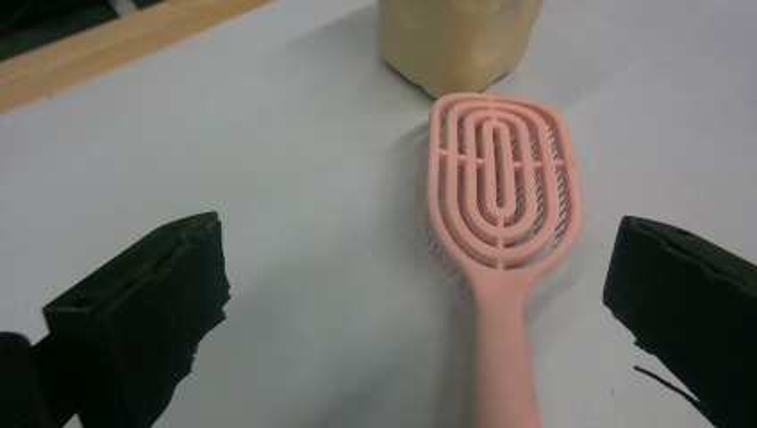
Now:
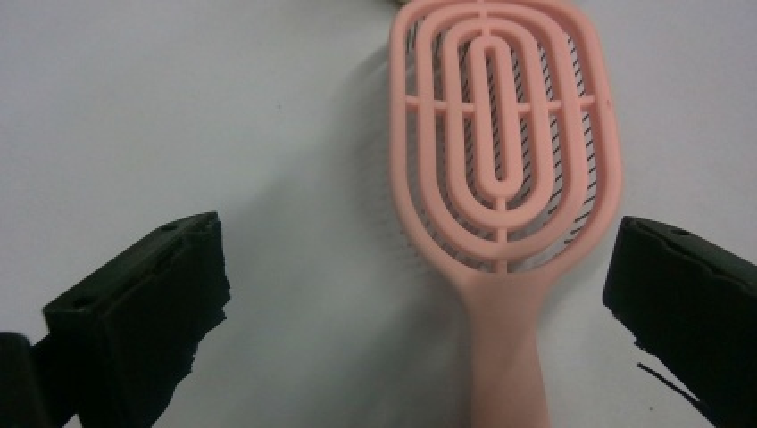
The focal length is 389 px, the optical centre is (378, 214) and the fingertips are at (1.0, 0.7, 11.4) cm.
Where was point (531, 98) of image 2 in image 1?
[522, 159]
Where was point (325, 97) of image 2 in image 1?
[377, 154]
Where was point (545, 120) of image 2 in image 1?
[531, 172]
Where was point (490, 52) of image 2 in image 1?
[495, 130]
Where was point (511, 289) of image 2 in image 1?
[505, 282]
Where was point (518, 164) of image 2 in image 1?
[512, 199]
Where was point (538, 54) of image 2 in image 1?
[527, 133]
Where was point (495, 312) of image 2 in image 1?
[494, 295]
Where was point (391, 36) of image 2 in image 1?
[430, 116]
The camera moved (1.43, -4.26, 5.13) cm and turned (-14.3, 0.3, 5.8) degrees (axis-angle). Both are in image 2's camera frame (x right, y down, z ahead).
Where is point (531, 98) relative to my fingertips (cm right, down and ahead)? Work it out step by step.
Same point in image 1: (522, 159)
Lens distortion: small
Corrected for the turn = (522, 159) rotated by (14.3, -0.3, -5.8) degrees = (519, 39)
Parallax in y = 39 - 98 = -59 px
Pixels from centre = 39 - 214 = -175 px
Depth = (focal length × move down - pixels from centre × move ahead) / parallax = (389 × (-4.26) - (-175) × 5.13) / (-59) = (-1657.14 - (-897.75)) / (-59) = -759.39 / (-59) = 12.9 cm
Right of the camera = (x - centre x) × depth / focal length = (531 - 378) × 12.9 / 389 = 5.1 cm
Down from the camera = (y - centre y) × depth / focal length = (98 - 214) × 12.9 / 389 = -3.8 cm
From the fingertips = (right, down, depth) - fingertips = (5.1, -3.8, 12.9) - (1.0, 0.7, 11.4) = (4.1, -4.5, 1.5) cm
Is that point where the fingertips would close? no
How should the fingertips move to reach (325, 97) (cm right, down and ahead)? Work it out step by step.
Same point in image 1: (377, 154)
Lens distortion: small
Corrected for the turn = (377, 154) rotated by (14.3, -0.3, -5.8) degrees = (363, 49)
Parallax in y = 49 - 97 = -48 px
Pixels from centre = 49 - 214 = -165 px
Depth = (focal length × move down - pixels from centre × move ahead) / parallax = (389 × (-4.26) - (-165) × 5.13) / (-48) = (-1657.14 - (-846.45)) / (-48) = -810.69 / (-48) = 16.9 cm
Right of the camera = (x - centre x) × depth / focal length = (325 - 378) × 16.9 / 389 = -2.3 cm
Down from the camera = (y - centre y) × depth / focal length = (97 - 214) × 16.9 / 389 = -5.1 cm
From the fingertips = (right, down, depth) - fingertips = (-2.3, -5.1, 16.9) - (1.0, 0.7, 11.4) = (-3.3, -5.8, 5.5) cm
Is that point where the fingertips would close? no
